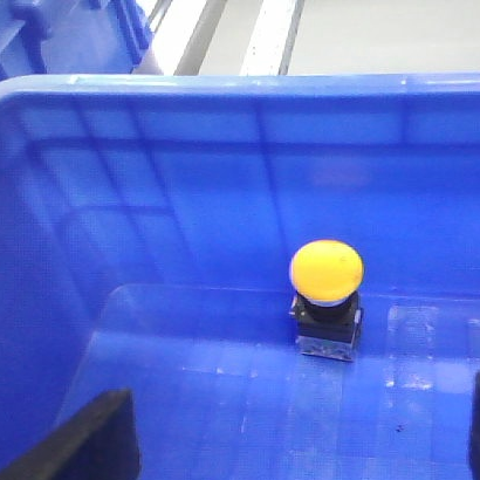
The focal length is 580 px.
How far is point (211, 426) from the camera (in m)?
0.339
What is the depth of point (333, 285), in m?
0.298
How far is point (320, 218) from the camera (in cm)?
32.7
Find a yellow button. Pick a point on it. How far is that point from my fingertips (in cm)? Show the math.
Where the fingertips would meet: pixel (306, 425), depth ≈ 11.7 cm
Yellow button: pixel (324, 268), depth ≈ 30.2 cm
Forward = object depth − fingertip depth = 30.2 − 11.7 = 18.5 cm
Right of the fingertips ≈ 1.4 cm
Down from the fingertips ≈ -3.1 cm
Straight-line distance = √(forward² + right² + down²) = √(18.5² + 1.4² + (-3.1)²) = 18.8 cm
